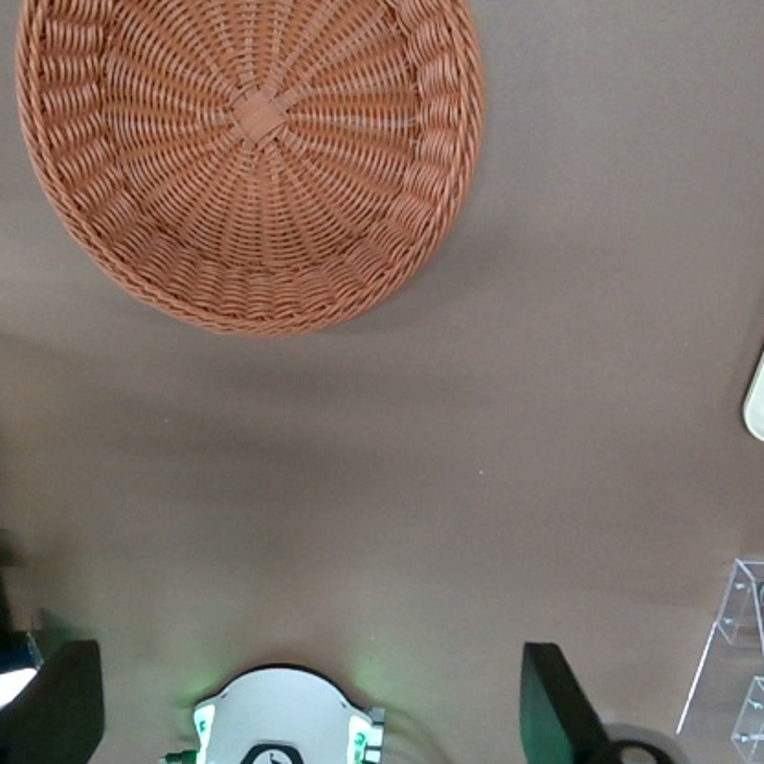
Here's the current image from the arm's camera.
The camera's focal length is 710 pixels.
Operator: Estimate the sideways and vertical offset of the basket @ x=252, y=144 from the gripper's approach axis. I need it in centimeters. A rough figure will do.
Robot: left 7 centimeters, then up 19 centimeters
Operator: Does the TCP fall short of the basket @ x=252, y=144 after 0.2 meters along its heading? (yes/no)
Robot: yes
